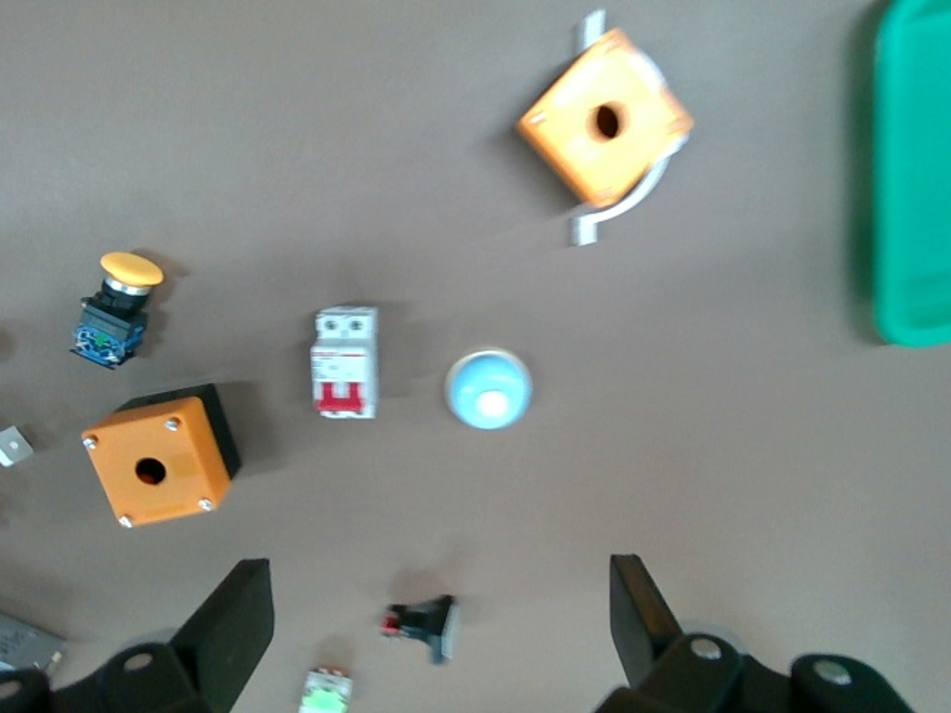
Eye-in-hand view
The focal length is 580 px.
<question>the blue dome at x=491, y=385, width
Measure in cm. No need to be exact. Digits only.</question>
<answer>7</answer>
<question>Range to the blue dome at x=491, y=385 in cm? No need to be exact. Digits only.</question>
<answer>43</answer>
